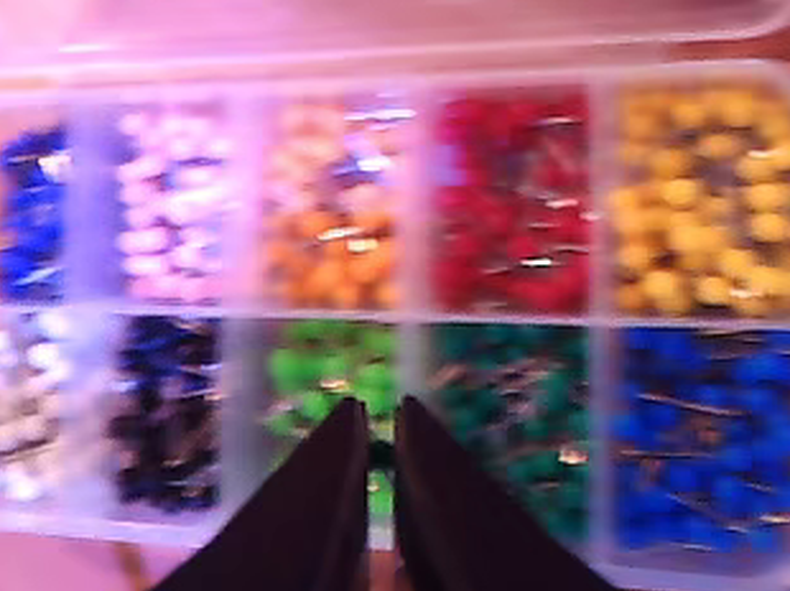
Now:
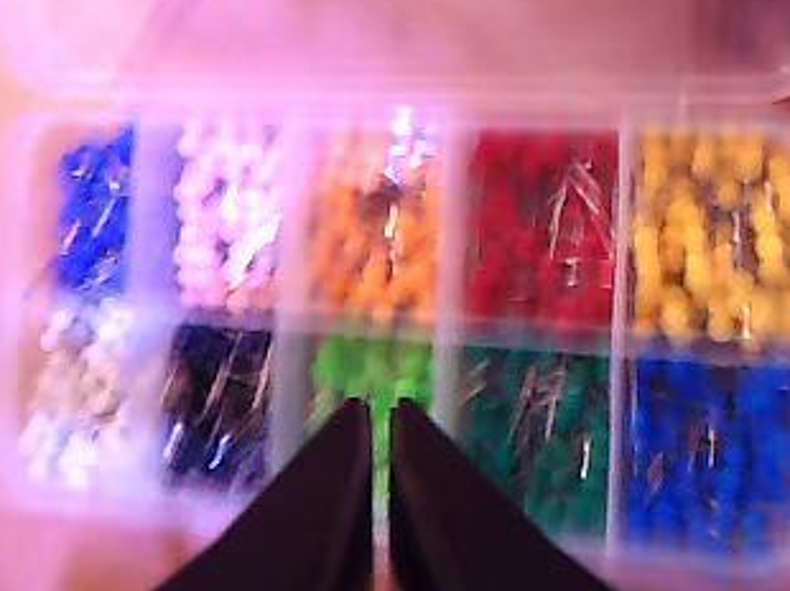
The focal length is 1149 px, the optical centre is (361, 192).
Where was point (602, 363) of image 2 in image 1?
[585, 336]
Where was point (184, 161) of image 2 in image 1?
[127, 140]
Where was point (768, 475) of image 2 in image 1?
[775, 450]
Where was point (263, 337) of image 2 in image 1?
[219, 326]
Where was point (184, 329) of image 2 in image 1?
[134, 323]
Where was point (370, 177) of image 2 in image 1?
[327, 148]
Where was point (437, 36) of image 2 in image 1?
out of view
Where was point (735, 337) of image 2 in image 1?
[731, 299]
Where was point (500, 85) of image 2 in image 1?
[466, 40]
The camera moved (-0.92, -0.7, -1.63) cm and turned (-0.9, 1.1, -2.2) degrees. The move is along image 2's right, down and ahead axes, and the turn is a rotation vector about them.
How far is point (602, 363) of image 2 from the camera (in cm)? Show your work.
Match in image 1: (585, 336)
Lens distortion: small
Without the rotation = (585, 336) rotated by (0.9, -1.1, 2.2) degrees = (556, 325)
Disparity in x = 556 - 602 = -46 px
Pixels from centre = 556 - 361 = 195 px
Depth = (focal length * move right - pixels from centre * move ahead) / disparity = (1149 * (-0.92) - 195 * (-1.63)) / (-46) = (-1057.08 - (-317.85)) / (-46) = -739.23 / (-46) = 16.1 cm
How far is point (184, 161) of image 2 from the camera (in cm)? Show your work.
Match in image 1: (127, 140)
Lens distortion: small
Without the rotation = (127, 140) rotated by (0.9, -1.1, 2.2) degrees = (106, 112)
Disparity in x = 106 - 184 = -78 px
Pixels from centre = 106 - 361 = -255 px
Depth = (focal length * move right - pixels from centre * move ahead) / disparity = (1149 * (-0.92) - (-255) * (-1.63)) / (-78) = (-1057.08 - 415.65) / (-78) = -1472.73 / (-78) = 18.9 cm
